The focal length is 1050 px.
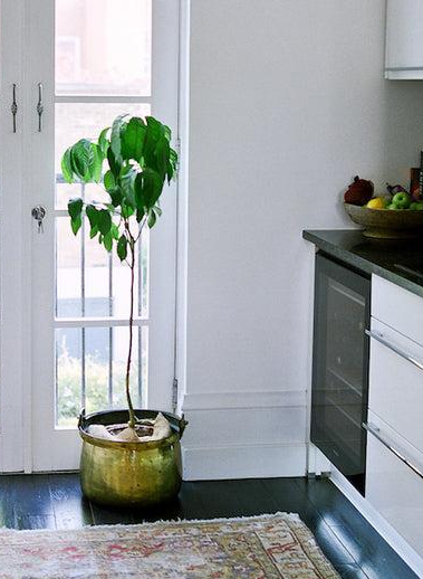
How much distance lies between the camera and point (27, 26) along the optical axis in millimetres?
3581

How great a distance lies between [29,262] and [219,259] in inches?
26.9

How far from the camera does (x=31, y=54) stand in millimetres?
3600

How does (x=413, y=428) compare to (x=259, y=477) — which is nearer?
(x=413, y=428)

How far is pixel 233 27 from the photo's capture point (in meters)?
3.62

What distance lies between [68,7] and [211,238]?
3.15 feet

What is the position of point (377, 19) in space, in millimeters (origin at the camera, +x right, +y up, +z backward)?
(599, 968, -3736)

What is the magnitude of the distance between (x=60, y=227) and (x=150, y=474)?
92 cm

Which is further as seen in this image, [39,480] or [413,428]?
[39,480]

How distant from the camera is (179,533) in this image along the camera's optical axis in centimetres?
342

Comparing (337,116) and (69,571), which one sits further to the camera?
(337,116)

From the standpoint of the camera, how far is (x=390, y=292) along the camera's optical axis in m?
3.13

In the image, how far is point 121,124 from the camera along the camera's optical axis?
3371 mm

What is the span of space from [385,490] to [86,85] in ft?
5.53

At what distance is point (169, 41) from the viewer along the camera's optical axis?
3690 mm

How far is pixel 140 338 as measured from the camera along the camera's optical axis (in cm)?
391

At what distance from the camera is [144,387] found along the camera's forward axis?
13.0ft

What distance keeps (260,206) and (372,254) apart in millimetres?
556

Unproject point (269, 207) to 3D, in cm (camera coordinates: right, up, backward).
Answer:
(21, 30, -377)

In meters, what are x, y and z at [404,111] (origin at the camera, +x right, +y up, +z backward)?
(0.70, 0.65, -3.81)

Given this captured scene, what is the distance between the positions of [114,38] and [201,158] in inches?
20.7
